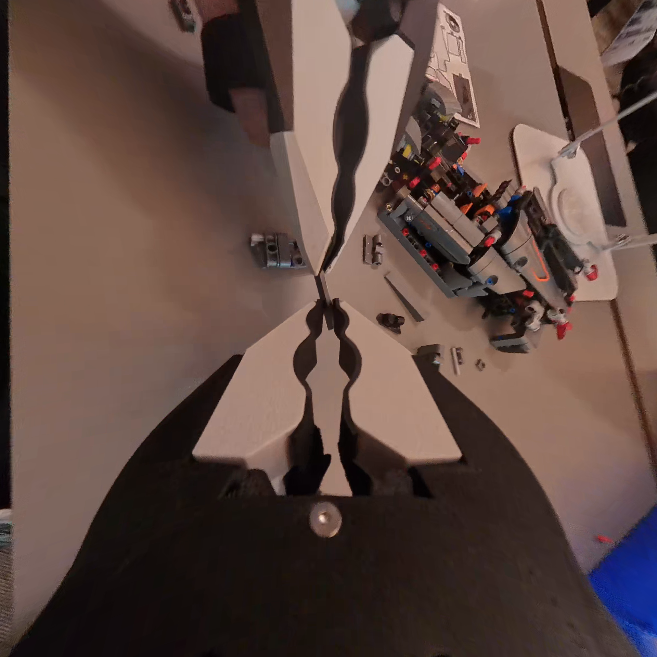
larger camera distance the point at (195, 122) or the point at (503, 142):
The point at (503, 142)
camera range to the point at (3, 641):
12.4 cm
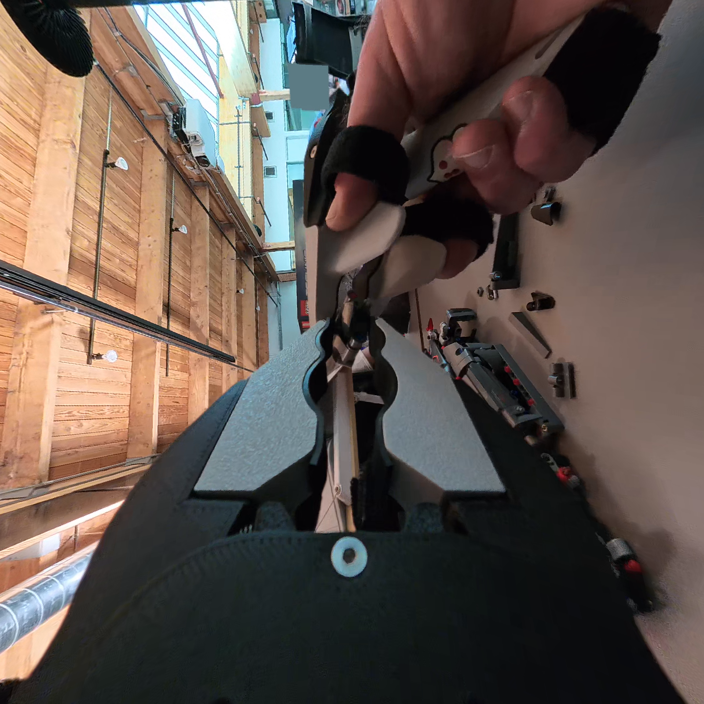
larger camera distance the point at (668, 496) or the point at (374, 15):
The point at (668, 496)
camera range to the point at (671, 669):
15.0 cm
